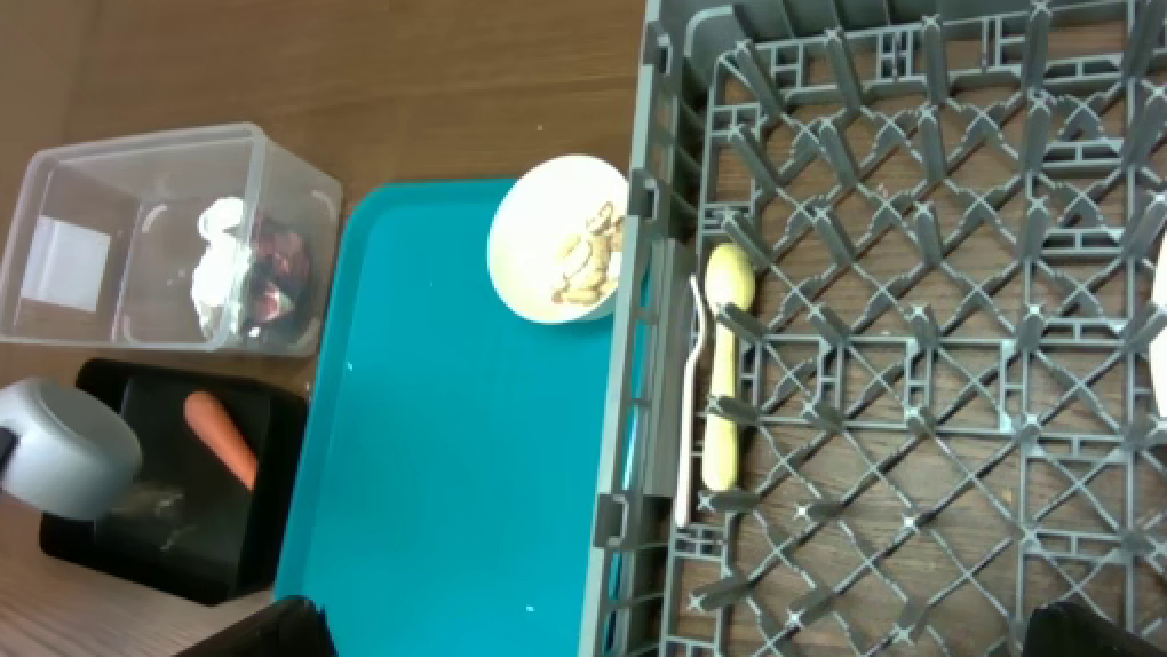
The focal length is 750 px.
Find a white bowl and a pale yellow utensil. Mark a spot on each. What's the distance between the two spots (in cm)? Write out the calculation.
White bowl: at (561, 191), depth ~ 54.9 cm
Pale yellow utensil: at (731, 271), depth ~ 46.8 cm
Gap across the image ~ 13.8 cm
Depth gap = 54.9 - 46.8 = 8.1 cm
Distance = sqrt(gap across the image**2 + depth gap**2) = sqrt(13.8**2 + 8.1**2) = 16.0 cm
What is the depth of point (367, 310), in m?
0.630
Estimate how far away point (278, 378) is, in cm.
65.4
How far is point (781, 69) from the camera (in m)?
0.497
